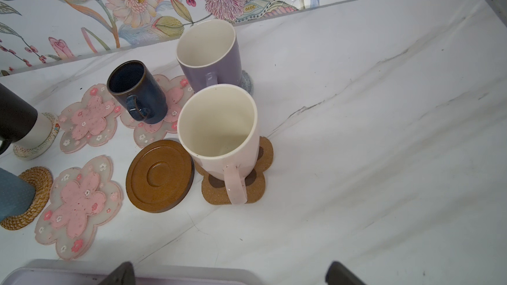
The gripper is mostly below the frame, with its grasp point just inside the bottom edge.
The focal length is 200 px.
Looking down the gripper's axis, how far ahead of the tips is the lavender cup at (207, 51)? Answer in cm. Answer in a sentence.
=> The fingertips would come level with the lavender cup at (207, 51) after a forward move of 28.0cm.
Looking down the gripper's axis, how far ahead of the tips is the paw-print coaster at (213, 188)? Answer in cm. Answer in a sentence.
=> The fingertips would come level with the paw-print coaster at (213, 188) after a forward move of 16.8cm.
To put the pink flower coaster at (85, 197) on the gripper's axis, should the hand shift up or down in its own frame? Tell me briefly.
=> Go down.
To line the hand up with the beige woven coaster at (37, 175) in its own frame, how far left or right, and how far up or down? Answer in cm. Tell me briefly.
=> It's 35.1cm left and 9.7cm down in the gripper's frame.
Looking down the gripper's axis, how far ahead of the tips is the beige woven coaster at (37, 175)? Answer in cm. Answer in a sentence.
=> The fingertips would come level with the beige woven coaster at (37, 175) after a forward move of 25.4cm.
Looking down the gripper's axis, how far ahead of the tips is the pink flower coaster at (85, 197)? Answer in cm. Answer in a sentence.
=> The fingertips would come level with the pink flower coaster at (85, 197) after a forward move of 20.4cm.
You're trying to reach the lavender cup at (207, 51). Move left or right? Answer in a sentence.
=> With respect to the fingers, the lavender cup at (207, 51) is located on the left.
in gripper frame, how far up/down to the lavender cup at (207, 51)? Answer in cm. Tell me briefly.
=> Move the gripper 9.3cm up.
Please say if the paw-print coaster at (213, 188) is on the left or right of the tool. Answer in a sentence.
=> Compared with the jaws, the paw-print coaster at (213, 188) is off to the left.
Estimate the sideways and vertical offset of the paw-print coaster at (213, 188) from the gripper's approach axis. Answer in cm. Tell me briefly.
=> Shift 1.8cm left and 6.8cm down.
